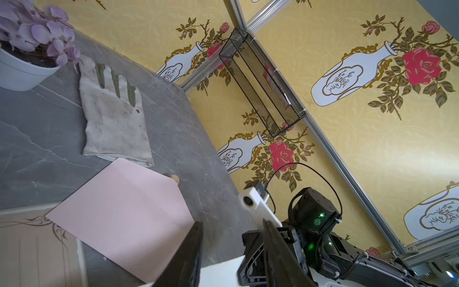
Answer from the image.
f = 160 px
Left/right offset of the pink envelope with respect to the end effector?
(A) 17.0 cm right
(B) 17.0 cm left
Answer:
B
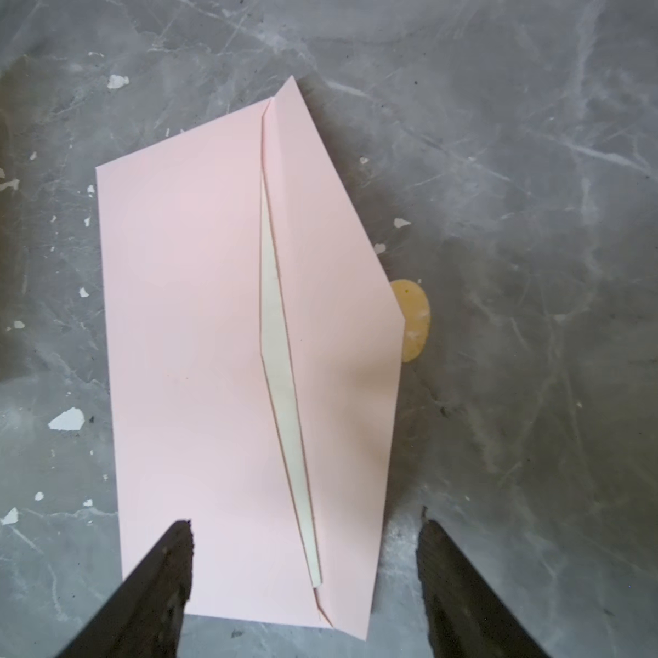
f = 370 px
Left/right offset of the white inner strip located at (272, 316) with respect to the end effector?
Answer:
1.2 cm left.
